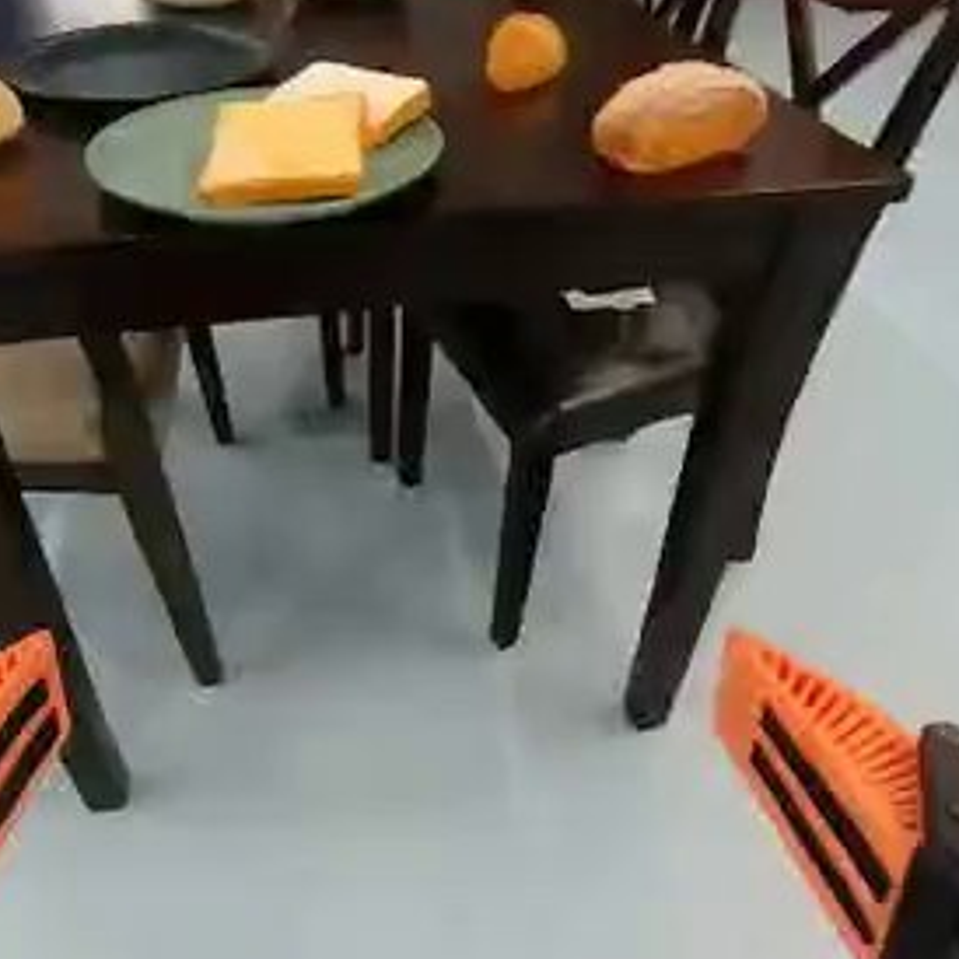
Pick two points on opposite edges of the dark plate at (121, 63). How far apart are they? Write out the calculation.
Actual span ≈ 24.2 cm
Endpoints: (12, 63), (271, 63)
Span in the image = 271 − 12 = 259 px
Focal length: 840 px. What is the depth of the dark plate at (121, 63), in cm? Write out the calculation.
Distance = focal length × actual span / span in the image = 840 × 24.2 / 259 = 78.5 cm
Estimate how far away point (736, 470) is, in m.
0.830
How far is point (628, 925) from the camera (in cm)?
91.6
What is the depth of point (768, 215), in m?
0.623
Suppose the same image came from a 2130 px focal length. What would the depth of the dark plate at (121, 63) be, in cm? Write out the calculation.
Distance = focal length × actual span / span in the image = 2130 × 24.2 / 259 = 199.0 cm
